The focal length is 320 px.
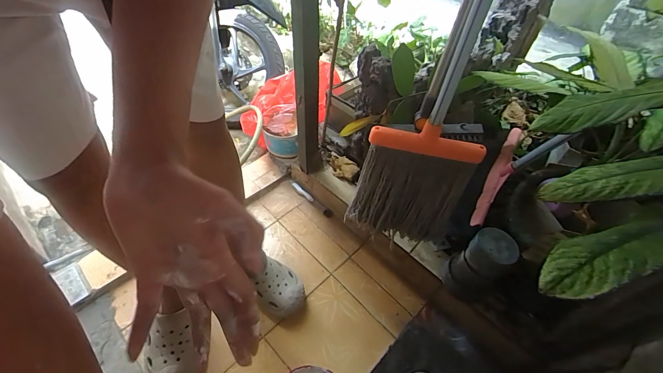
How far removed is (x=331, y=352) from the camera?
80.0cm

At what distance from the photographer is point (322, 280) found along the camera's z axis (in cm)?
91.5

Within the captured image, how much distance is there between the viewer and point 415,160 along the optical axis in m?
0.602

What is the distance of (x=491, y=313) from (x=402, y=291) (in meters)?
0.234

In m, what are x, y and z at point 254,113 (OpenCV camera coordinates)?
(-0.275, -0.261, 1.134)

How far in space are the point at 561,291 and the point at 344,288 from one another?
585mm

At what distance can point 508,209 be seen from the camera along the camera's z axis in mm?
776

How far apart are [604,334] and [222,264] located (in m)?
0.648

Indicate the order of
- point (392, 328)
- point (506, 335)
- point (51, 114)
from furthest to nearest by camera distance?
point (392, 328) → point (506, 335) → point (51, 114)

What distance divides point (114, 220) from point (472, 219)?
0.726 meters

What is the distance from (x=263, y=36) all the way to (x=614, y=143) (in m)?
1.189

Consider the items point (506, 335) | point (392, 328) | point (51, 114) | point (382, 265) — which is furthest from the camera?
point (382, 265)

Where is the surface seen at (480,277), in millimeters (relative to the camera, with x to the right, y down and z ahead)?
(349, 214, 738)

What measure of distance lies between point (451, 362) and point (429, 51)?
1089 millimetres

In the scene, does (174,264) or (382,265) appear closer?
(174,264)

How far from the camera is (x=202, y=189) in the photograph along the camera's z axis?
221mm

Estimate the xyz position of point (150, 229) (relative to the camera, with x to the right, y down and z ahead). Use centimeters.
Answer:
(-13.5, 3.2, 23.6)

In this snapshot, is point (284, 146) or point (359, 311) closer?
point (359, 311)

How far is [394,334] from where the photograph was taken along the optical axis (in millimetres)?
838

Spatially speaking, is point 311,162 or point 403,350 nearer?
point 403,350

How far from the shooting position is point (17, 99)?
1.213 feet

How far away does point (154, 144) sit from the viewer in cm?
23.7

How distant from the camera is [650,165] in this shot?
1.339 ft
